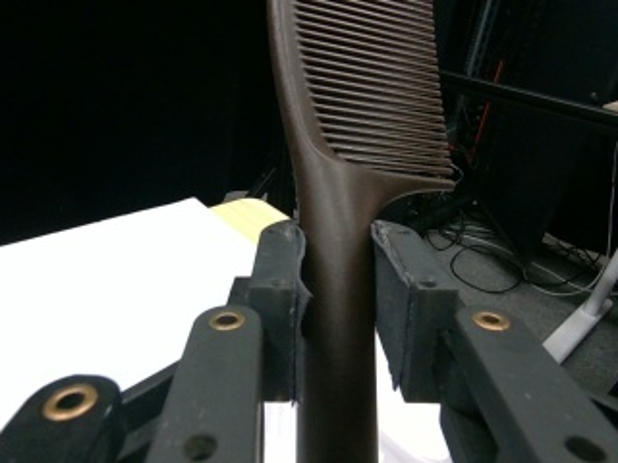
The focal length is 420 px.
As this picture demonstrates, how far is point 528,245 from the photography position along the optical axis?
1512 millimetres

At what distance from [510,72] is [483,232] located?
2.188 feet

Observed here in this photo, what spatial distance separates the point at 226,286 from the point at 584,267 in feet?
5.567

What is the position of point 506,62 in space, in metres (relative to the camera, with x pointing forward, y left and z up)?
(1.664, -0.781, 0.668)

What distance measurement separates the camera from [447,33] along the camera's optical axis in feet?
5.200

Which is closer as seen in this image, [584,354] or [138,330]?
[138,330]

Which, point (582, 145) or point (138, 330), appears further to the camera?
point (582, 145)

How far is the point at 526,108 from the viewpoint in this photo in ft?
2.804

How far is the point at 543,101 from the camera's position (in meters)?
0.829

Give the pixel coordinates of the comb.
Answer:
[346,193]

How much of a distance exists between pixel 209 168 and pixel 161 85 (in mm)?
285

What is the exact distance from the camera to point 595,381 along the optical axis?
119.9 centimetres

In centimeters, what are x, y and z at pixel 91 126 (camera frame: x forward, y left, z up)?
(84.1, 44.2, 21.4)

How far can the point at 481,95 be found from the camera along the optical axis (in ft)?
3.020

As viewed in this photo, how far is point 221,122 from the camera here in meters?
1.138

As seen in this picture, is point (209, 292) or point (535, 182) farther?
point (535, 182)

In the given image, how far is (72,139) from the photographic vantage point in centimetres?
81.7

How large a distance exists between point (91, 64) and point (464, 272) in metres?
1.384
